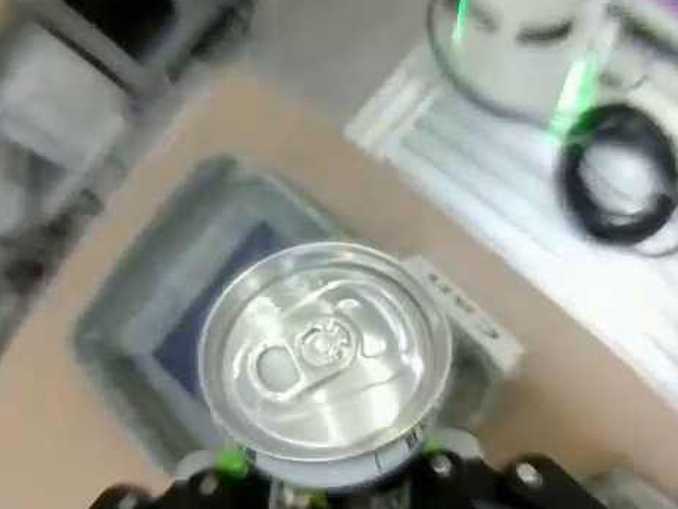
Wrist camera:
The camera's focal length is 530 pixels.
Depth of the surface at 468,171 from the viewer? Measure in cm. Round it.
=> 59 cm
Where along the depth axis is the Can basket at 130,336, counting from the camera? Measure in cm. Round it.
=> 46 cm
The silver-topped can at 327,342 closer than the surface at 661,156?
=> yes
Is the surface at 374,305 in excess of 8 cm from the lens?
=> yes
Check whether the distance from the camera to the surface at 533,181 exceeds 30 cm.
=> yes
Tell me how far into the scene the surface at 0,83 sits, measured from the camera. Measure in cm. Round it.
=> 111 cm
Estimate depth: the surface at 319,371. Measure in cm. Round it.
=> 11 cm
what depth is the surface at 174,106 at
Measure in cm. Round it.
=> 152 cm
